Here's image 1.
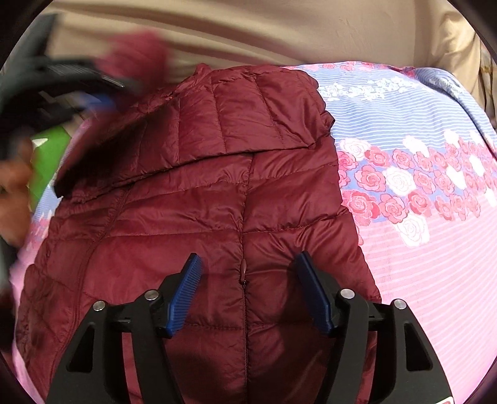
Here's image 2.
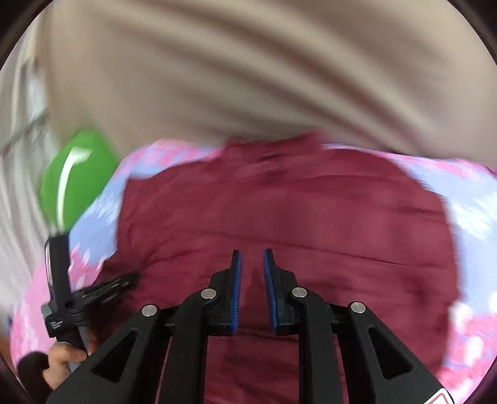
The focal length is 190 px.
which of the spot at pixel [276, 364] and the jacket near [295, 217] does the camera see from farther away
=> The jacket near [295, 217].
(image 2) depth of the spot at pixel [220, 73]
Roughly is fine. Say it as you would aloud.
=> Twenty centimetres.
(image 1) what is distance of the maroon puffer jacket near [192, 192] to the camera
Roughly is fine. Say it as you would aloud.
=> Seventeen centimetres.
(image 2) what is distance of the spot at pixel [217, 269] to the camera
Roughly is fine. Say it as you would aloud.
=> Twenty centimetres.
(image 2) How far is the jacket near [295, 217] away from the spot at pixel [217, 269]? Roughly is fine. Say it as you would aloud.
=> Ten centimetres.
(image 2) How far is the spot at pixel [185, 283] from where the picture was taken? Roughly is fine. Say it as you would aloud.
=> Nineteen centimetres.
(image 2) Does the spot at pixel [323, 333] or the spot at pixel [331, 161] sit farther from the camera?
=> The spot at pixel [331, 161].
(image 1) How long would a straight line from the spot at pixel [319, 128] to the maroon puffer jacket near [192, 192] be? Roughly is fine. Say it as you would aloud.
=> Fourteen centimetres.
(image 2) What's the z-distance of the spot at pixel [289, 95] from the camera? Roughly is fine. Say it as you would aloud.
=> Twenty centimetres.
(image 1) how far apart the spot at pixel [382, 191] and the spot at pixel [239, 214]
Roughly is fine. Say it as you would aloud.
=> Thirteen centimetres.
